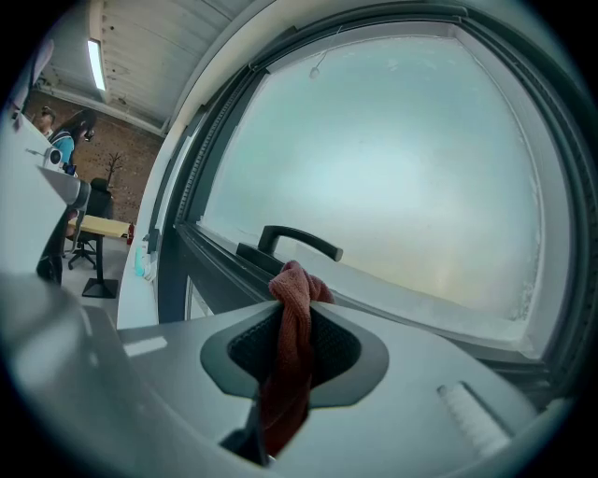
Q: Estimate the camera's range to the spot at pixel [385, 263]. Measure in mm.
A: Around 144 mm.
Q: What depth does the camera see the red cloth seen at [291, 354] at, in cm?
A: Maybe 8.0 cm.
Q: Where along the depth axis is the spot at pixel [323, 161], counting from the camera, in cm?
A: About 21.0 cm from the camera.
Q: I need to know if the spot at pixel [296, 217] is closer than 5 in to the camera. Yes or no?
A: No
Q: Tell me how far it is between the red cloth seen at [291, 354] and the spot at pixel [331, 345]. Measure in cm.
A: It's about 3.1 cm.
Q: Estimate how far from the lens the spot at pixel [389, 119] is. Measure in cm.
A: Roughly 15.9 cm from the viewpoint.
